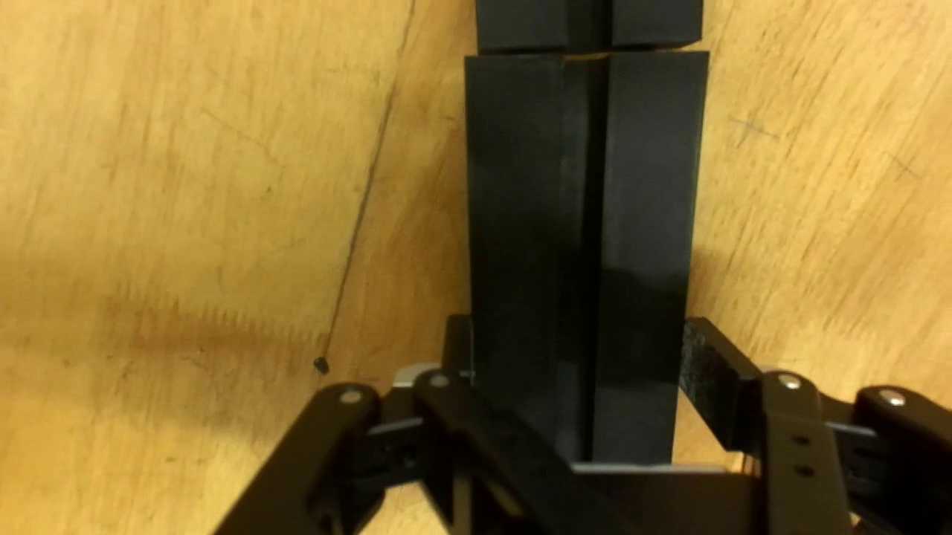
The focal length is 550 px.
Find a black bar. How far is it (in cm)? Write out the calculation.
Position in the image: (656, 80)
Endpoints: (601, 254), (689, 258)
Size in the image = √((689 − 601)² + (258 − 254)²) = 88 px
Real size ≈ 2.5 cm
Distance = focal length × real size ÷ size in the image = 550 × 2.5 ÷ 88 = 15.6 cm
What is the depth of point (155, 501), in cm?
19.8
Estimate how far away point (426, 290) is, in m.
0.184
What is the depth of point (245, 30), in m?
0.164
